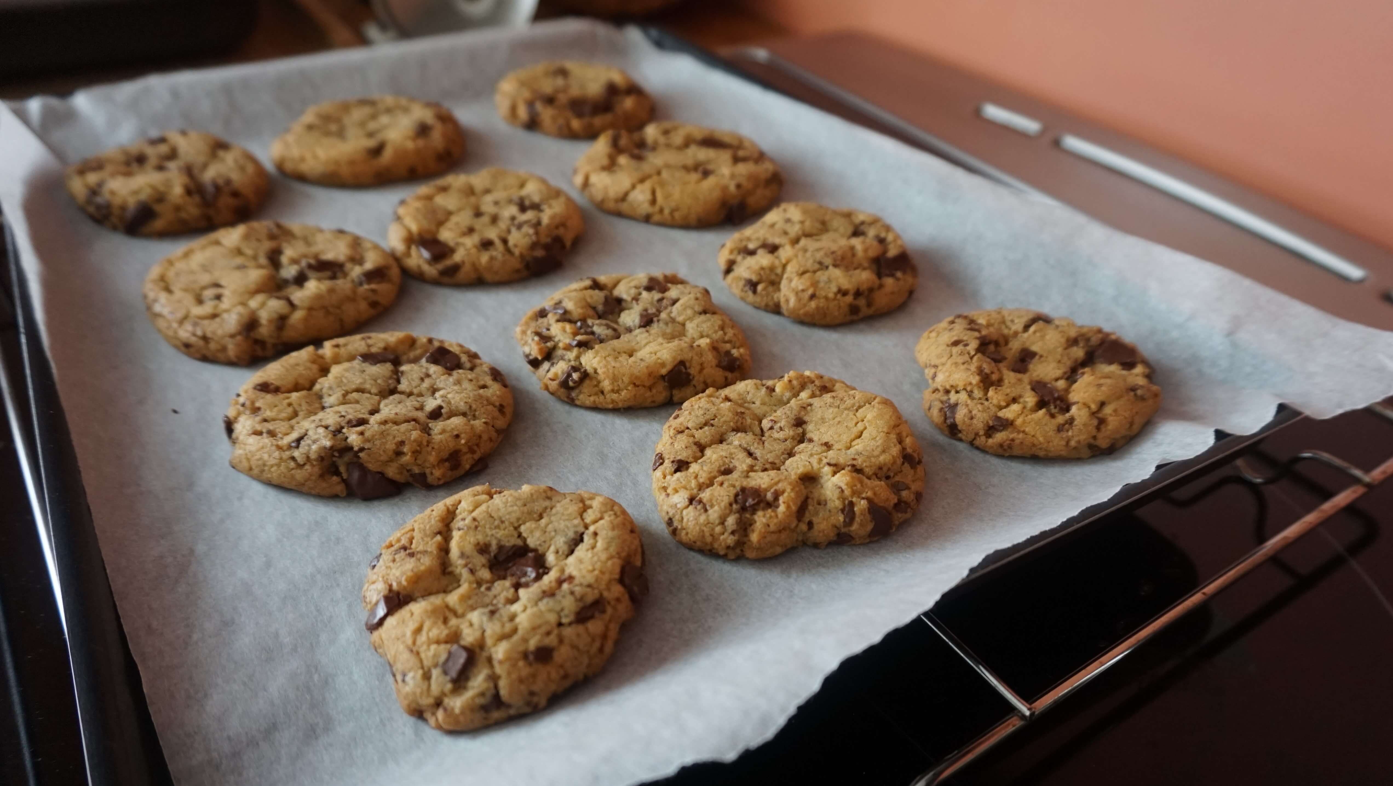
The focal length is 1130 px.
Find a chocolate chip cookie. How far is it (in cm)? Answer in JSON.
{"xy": [368, 417], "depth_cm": 33.0}
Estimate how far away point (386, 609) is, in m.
0.281
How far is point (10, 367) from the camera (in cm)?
34.1
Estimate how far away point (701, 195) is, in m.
0.417
